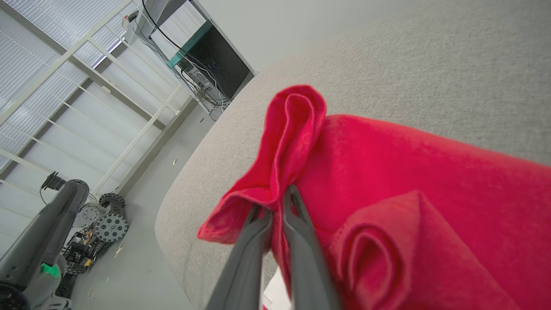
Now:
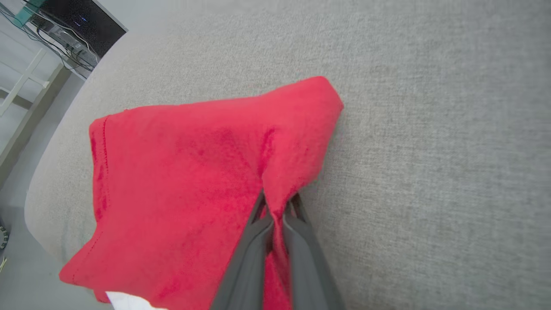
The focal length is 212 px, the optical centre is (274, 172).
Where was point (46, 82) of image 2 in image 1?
[178, 110]
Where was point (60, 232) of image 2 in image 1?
[200, 261]
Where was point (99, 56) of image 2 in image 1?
[224, 91]
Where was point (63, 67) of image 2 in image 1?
[192, 100]
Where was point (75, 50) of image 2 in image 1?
[205, 86]
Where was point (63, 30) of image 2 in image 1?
[199, 71]
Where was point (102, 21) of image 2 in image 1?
[228, 64]
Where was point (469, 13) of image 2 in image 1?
out of view
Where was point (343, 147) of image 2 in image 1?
out of view
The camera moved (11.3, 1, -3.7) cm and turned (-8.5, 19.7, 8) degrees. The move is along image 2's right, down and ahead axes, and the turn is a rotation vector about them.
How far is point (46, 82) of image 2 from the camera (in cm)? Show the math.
Same point in image 1: (178, 110)
Lens distortion: too large to triangulate
Estimated depth ≈ 165.5 cm
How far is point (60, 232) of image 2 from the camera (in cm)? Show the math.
Same point in image 1: (200, 261)
Lens distortion: too large to triangulate
Estimated depth ≈ 25.2 cm
